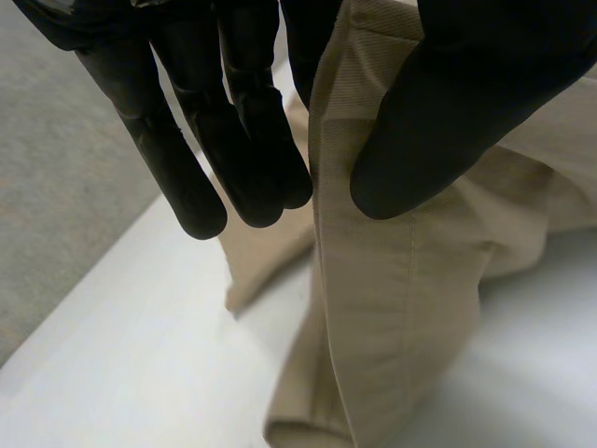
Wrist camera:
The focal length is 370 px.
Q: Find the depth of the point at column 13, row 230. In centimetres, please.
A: Approximately 60.2 cm.
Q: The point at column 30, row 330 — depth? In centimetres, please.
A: 64.3 cm or so.
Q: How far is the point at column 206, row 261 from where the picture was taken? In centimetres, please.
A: About 42.1 cm from the camera.
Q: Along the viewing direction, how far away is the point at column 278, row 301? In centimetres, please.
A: Looks like 30.5 cm.
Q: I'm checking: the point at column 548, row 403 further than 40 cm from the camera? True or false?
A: False.
